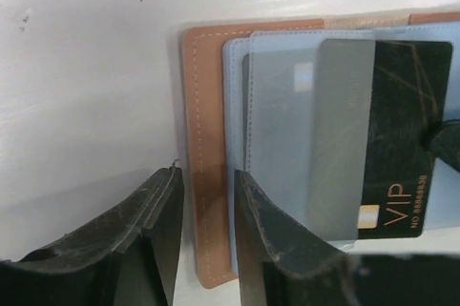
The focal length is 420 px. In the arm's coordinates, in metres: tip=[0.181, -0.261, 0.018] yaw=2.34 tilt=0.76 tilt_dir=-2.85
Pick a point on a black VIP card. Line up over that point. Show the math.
Black VIP card: pixel (405, 116)
Going straight down, the gripper lands at: (201, 172)
Gap right in the image ≈ 0.080 m
Gap up in the image ≈ 0.019 m
Image right, in the arm's axes = (cos(yaw), sin(yaw)) = (cos(2.34), sin(2.34)) = (-0.696, 0.718)
Image up, in the arm's axes = (-sin(yaw), cos(yaw)) = (-0.718, -0.696)
Move = gap right × image right + gap up × image up = 0.080 × (-0.696, 0.718) + 0.019 × (-0.718, -0.696) = (-0.069, 0.044) m
New position = tip + move = (0.181, -0.261) + (-0.069, 0.044) = (0.112, -0.217) m
Distance to move = √((-0.069)² + 0.044²) = 0.082 m
Lined up to begin with (within 0.02 m)? 0.082 ≥ 0.02, so no
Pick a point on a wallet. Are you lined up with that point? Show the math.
Wallet: pixel (205, 136)
Going straight down, the gripper lands at: (201, 172)
Gap right in the image ≈ 0.002 m
Gap up in the image ≈ 0.013 m
Image right, in the arm's axes = (cos(yaw), sin(yaw)) = (cos(2.34), sin(2.34)) = (-0.696, 0.718)
Image up, in the arm's axes = (-sin(yaw), cos(yaw)) = (-0.718, -0.696)
Move = gap right × image right + gap up × image up = 0.002 × (-0.696, 0.718) + 0.013 × (-0.718, -0.696) = (-0.011, -0.008) m
New position = tip + move = (0.181, -0.261) + (-0.011, -0.008) = (0.170, -0.269) m
Distance to move = √((-0.011)² + (-0.008)²) = 0.014 m
Lined up (within 0.02 m)? 0.014 < 0.02, so yes
